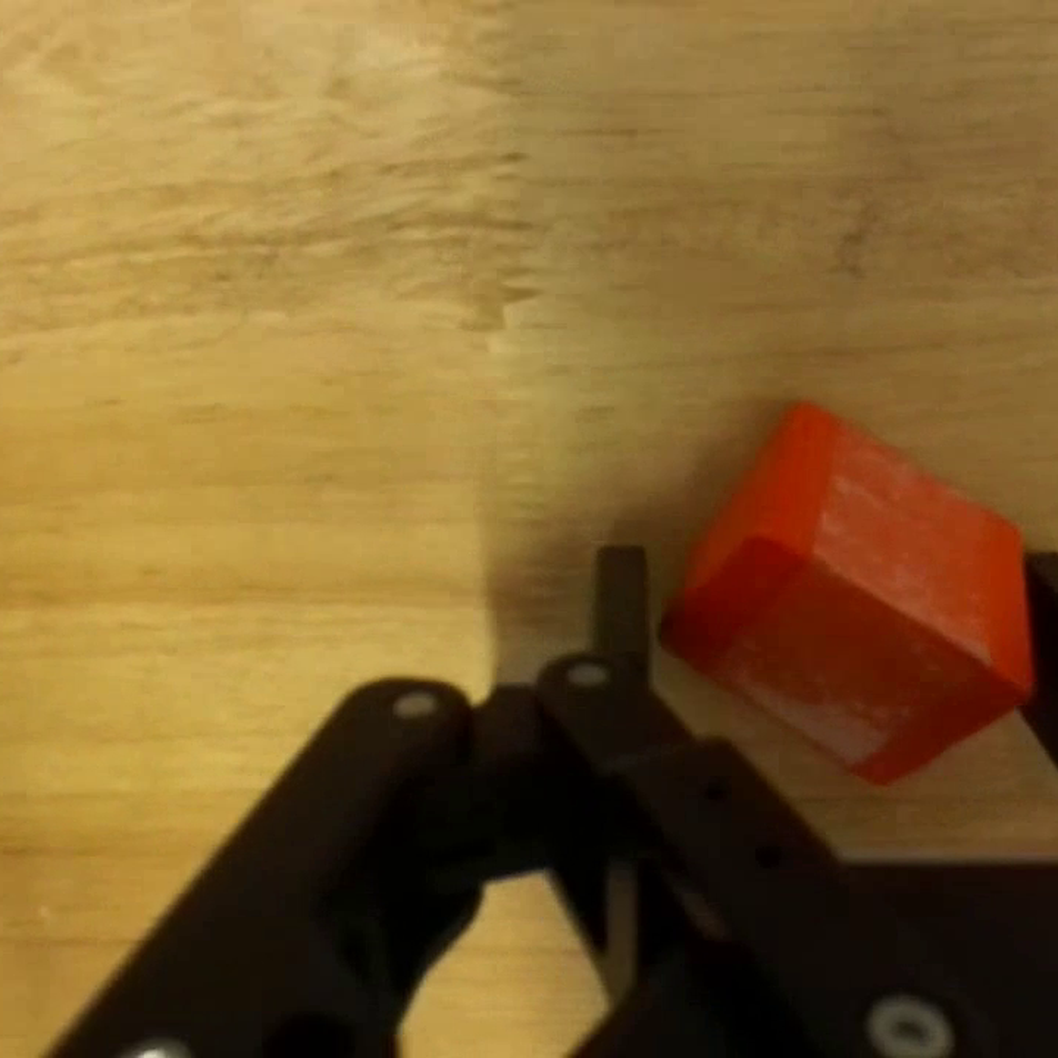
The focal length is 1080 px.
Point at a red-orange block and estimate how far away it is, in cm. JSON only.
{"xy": [873, 588], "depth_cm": 13.6}
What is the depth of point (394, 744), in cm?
10.8
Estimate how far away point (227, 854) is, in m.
0.092
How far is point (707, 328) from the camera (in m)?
0.160
